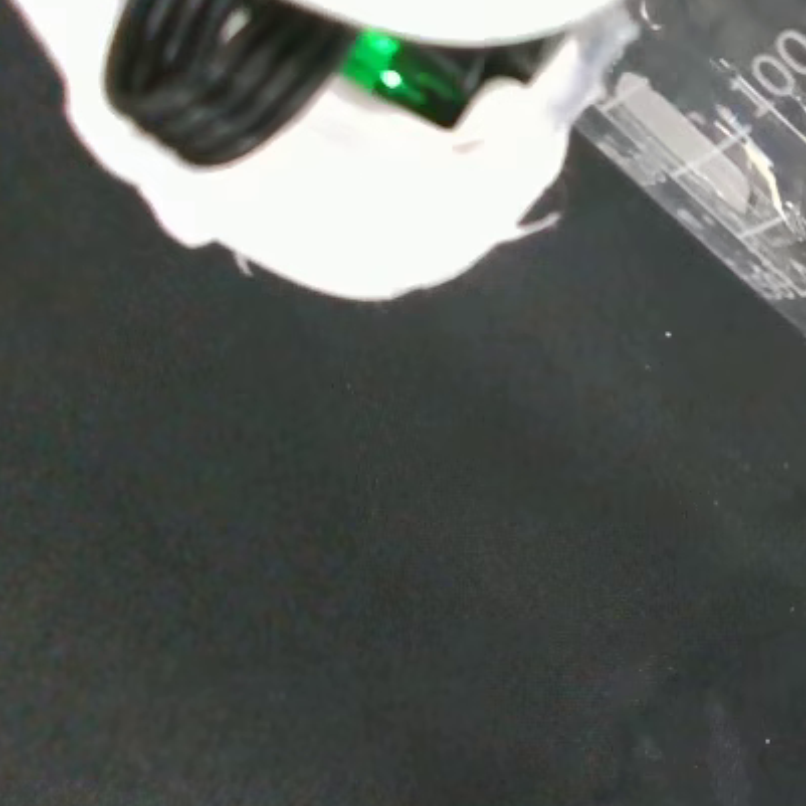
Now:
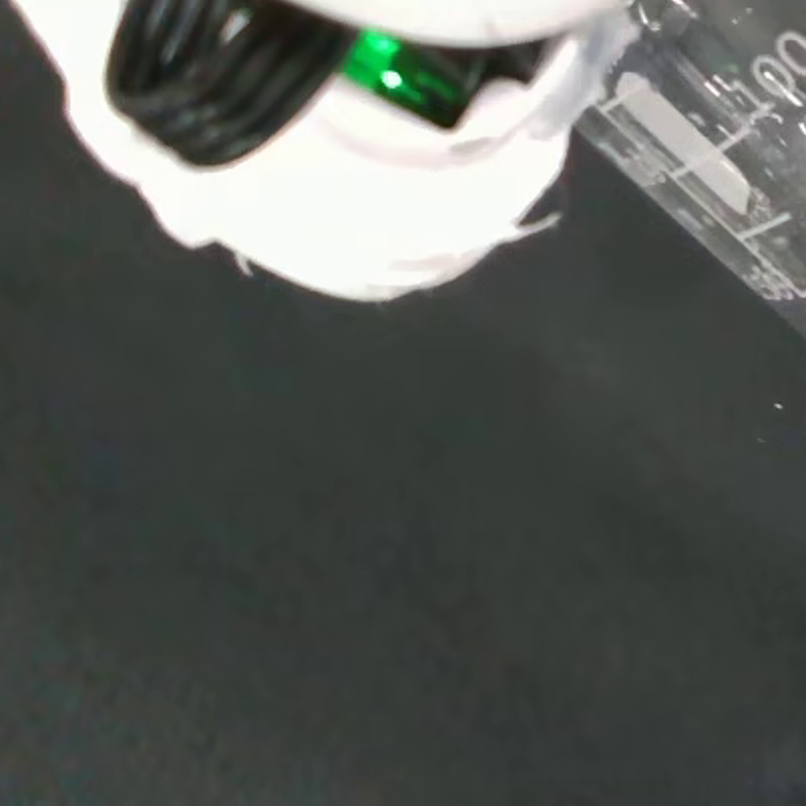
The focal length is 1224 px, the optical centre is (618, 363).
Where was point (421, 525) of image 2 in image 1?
[297, 431]
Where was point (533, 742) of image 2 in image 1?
[398, 655]
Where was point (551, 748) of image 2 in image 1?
[416, 661]
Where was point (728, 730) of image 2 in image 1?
[589, 649]
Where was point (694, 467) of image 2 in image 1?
[581, 391]
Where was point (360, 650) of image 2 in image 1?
[225, 556]
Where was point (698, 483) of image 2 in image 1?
[583, 407]
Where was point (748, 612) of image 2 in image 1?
[619, 536]
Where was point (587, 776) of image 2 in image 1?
[450, 689]
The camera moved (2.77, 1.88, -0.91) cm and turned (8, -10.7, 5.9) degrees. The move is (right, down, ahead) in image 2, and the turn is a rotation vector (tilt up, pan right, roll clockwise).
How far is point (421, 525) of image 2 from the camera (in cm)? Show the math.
In image 1: (297, 431)
Lens distortion: small
With the camera's turn undone = (297, 431) rotated by (-8, 10.7, -5.9) degrees = (546, 621)
Disparity in x = 546 - 421 = 125 px
Pixels from centre = 546 - 618 = -72 px
Depth = (focal length × move right - pixels from centre × move ahead) / disparity = (1224 × 2.77 - (-72) × (-0.91)) / 125 = (3390.48 - 65.52) / 125 = 3324.96 / 125 = 26.6 cm
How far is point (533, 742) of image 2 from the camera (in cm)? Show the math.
In image 1: (398, 655)
Lens distortion: small
With the camera's turn undone = (398, 655) rotated by (-8, 10.7, -5.9) degrees = (665, 848)
Disparity in x = 665 - 533 = 132 px
Pixels from centre = 665 - 618 = 47 px
Depth = (focal length × move right - pixels from centre × move ahead) / disparity = (1224 × 2.77 - 47 × (-0.91)) / 132 = (3390.48 - (-42.77)) / 132 = 3433.25 / 132 = 26.0 cm
